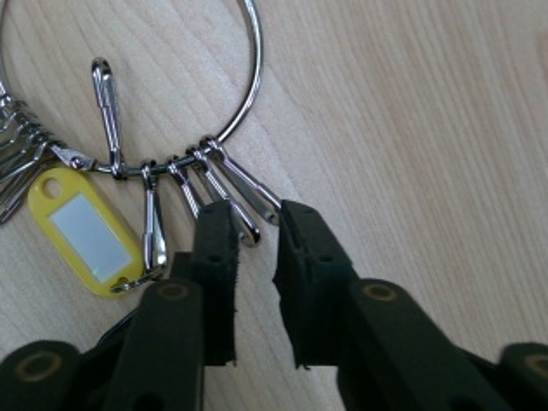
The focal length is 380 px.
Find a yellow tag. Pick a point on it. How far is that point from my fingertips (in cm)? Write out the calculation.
Where the fingertips would meet: at (252, 229), depth ≈ 11.2 cm
Yellow tag: at (89, 234), depth ≈ 12.3 cm
Ahead = object depth − fingertip depth = 12.3 − 11.2 = 1.1 cm
Right of the fingertips ≈ -5.2 cm
Down from the fingertips ≈ 0.2 cm
Distance = √(ahead² + right² + down²) = √(1.1² + (-5.2)² + 0.2²) = 5.3 cm
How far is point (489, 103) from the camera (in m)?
0.14
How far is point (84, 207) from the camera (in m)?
0.12
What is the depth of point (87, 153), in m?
0.12
